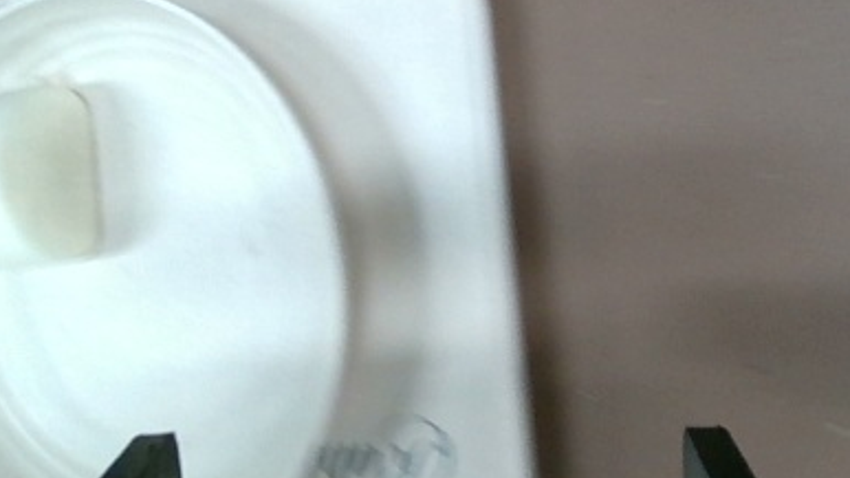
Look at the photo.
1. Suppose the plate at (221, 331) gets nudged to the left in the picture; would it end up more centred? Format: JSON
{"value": "no"}
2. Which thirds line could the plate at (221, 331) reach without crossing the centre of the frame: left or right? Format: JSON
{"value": "left"}
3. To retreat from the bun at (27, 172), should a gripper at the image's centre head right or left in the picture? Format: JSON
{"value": "right"}
